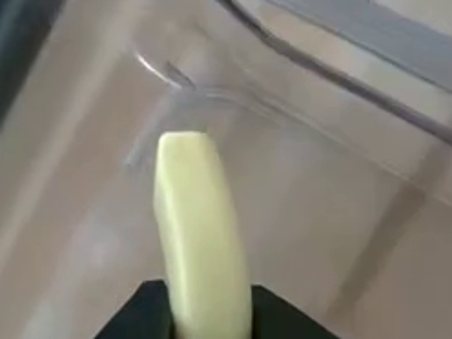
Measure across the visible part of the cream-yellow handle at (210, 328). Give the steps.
True size ≈ 1.1 cm
Edges: (176, 331), (251, 326)
Apparent size = √((251 − 176)² + (331 − 326)²) = 75 px
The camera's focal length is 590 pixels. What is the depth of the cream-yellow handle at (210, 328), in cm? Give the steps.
Depth = focal length × true size ÷ apparent size = 590 × 1.1 ÷ 75 = 8.7 cm
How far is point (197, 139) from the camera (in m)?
0.109
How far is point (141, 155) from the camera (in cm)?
19.9
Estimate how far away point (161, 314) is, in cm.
9.1
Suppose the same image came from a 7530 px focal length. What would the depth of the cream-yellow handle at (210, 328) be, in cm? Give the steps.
Depth = focal length × true size ÷ apparent size = 7530 × 1.1 ÷ 75 = 110.4 cm
